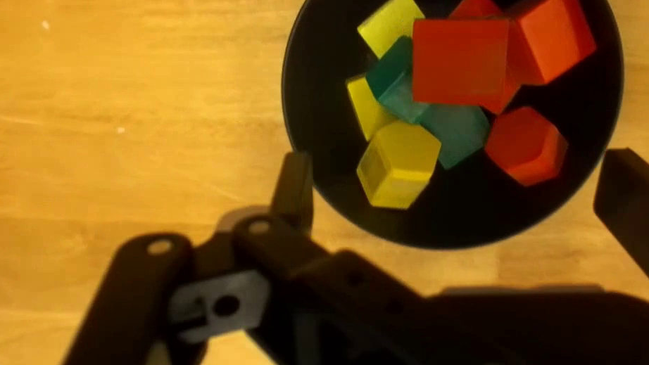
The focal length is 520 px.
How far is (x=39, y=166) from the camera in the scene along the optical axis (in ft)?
1.231

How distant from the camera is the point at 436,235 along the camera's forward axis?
28.9 cm

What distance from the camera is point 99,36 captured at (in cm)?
34.2

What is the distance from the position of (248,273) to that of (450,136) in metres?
0.222

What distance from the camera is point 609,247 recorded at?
1.070ft

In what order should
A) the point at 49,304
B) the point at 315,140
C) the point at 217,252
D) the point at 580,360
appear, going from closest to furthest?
the point at 580,360 → the point at 217,252 → the point at 315,140 → the point at 49,304

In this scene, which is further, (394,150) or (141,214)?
(141,214)

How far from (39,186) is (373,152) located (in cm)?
24.1

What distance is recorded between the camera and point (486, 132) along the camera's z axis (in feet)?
0.999

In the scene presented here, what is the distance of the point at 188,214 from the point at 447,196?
17.8 centimetres

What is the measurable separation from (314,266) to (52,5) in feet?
1.069

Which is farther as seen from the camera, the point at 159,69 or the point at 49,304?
the point at 49,304

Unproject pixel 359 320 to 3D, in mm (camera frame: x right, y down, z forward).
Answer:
(5, 21, 80)

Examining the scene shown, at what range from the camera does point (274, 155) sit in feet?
1.133

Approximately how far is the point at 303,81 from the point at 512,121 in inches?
4.89

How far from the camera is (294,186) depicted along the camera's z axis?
135 millimetres

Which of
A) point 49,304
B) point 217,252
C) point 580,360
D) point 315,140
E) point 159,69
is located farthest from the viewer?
point 49,304

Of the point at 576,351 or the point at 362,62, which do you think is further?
the point at 362,62

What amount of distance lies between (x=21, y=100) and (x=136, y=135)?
0.080 meters

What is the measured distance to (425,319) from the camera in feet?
0.256

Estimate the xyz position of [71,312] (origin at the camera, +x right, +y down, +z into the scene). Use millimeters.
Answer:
(-186, 96, 405)

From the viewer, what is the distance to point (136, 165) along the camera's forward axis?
36.3 cm

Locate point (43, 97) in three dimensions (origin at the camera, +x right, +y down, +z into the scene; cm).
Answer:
(-18.5, -5.7, 36.0)
